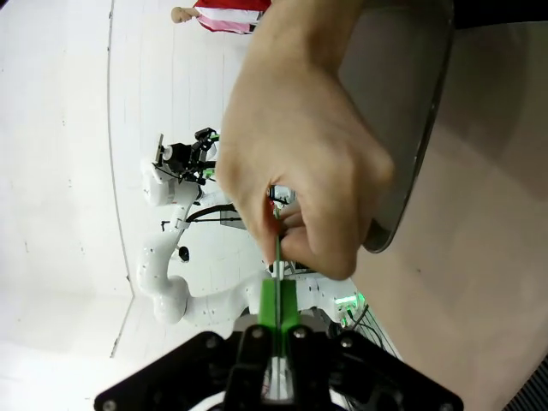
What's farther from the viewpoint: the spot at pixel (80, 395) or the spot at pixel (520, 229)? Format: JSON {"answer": "spot at pixel (80, 395)"}
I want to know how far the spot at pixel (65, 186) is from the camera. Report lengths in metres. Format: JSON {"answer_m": 2.92}
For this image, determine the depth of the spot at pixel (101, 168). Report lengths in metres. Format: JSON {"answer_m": 2.93}
